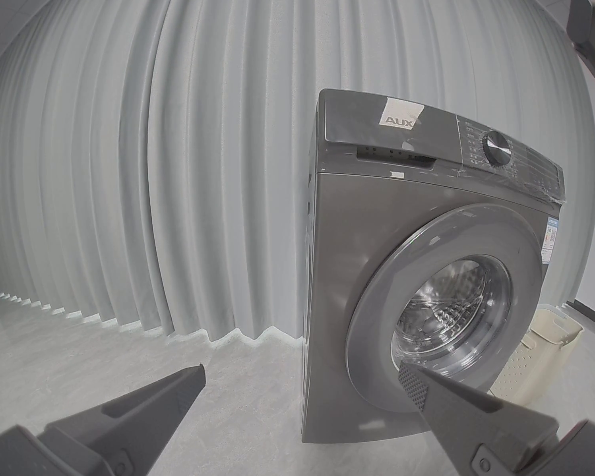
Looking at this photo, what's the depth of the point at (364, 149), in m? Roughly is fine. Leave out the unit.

0.27

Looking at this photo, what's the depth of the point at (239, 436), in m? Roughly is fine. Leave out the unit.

0.45

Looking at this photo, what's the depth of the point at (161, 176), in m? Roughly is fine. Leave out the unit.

0.75

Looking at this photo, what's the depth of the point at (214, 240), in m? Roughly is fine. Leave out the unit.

0.84

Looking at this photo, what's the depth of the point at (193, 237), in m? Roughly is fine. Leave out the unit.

0.79

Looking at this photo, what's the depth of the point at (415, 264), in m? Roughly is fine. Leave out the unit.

0.31

